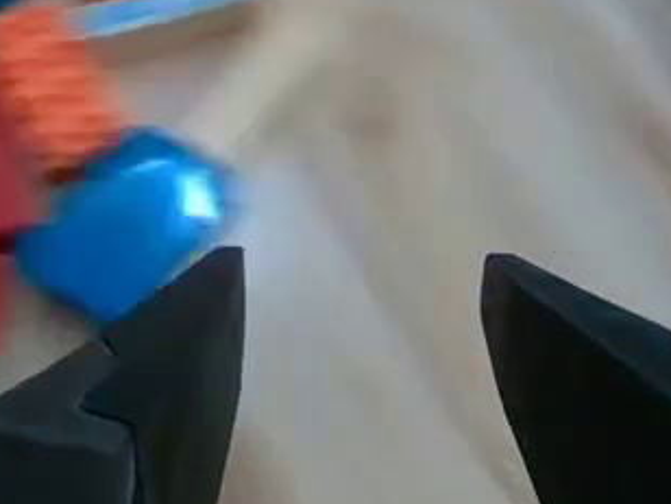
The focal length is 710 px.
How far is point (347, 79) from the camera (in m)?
0.31
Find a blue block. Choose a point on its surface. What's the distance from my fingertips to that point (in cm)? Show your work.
Where the fingertips would meet: pixel (374, 281), depth ≈ 10.9 cm
Blue block: pixel (120, 225), depth ≈ 23.5 cm
Ahead = object depth - fingertip depth = 23.5 - 10.9 = 12.6 cm
Right of the fingertips ≈ -7.2 cm
Down from the fingertips ≈ 0.3 cm
Straight-line distance = sqrt(ahead^2 + right^2 + down^2) = sqrt(12.6^2 + (-7.2)^2 + 0.3^2) = 14.5 cm
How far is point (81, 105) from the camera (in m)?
0.26
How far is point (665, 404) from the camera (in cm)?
6.2
